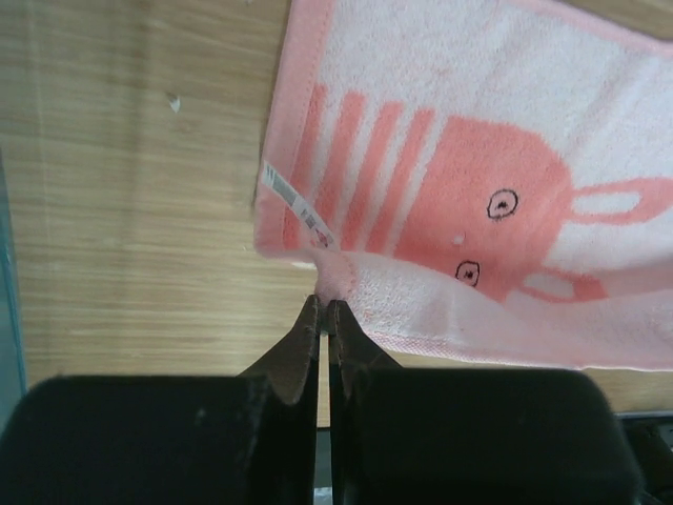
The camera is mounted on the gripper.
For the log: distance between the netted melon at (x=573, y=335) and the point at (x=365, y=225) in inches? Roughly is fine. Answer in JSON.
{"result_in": null}
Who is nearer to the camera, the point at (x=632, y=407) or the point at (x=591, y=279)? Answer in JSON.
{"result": "point at (x=591, y=279)"}
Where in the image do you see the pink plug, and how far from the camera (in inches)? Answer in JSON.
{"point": null, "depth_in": null}
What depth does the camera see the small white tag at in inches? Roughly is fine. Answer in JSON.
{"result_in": 9}
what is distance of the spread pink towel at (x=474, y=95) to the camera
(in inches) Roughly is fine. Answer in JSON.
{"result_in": 8}
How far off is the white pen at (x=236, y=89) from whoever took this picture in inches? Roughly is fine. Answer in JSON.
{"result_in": null}
